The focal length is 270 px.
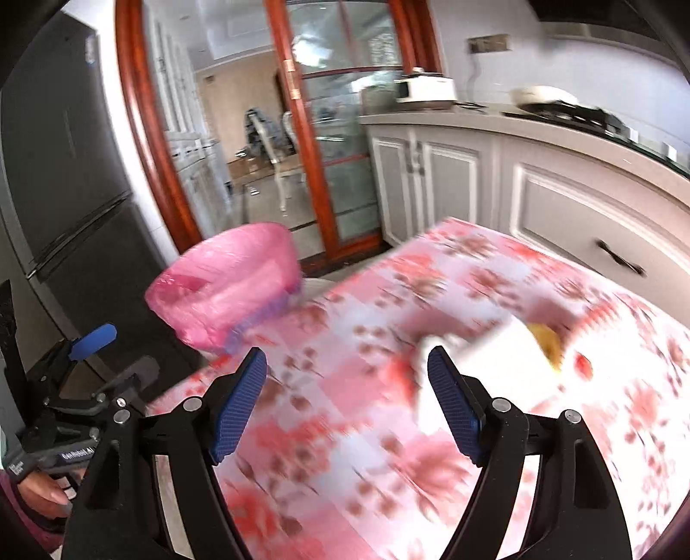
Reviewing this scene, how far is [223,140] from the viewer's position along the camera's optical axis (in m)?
4.386

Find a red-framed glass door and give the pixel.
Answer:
(311, 142)

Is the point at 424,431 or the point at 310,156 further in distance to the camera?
the point at 310,156

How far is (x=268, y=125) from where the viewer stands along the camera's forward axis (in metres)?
2.150

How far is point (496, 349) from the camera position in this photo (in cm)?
16.6

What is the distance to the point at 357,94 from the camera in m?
1.152

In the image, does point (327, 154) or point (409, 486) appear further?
point (327, 154)

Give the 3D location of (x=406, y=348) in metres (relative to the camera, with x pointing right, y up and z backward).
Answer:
(0.063, -0.069, -0.276)

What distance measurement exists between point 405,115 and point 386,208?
552 mm

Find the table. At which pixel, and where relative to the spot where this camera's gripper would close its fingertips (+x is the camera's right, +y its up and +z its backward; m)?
(345, 431), offset (-0.003, -0.096, -0.084)

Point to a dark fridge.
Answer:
(56, 172)

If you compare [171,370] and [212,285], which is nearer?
[212,285]

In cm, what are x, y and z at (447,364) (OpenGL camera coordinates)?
(3.9, -3.2, -9.6)

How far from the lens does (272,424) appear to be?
230 mm

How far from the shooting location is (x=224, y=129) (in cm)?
428.6

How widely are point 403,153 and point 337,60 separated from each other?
0.701 metres

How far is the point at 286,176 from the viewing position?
2.479 m

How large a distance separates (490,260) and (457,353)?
0.228 metres

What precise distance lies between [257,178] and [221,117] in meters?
1.686

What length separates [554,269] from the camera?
0.315 metres
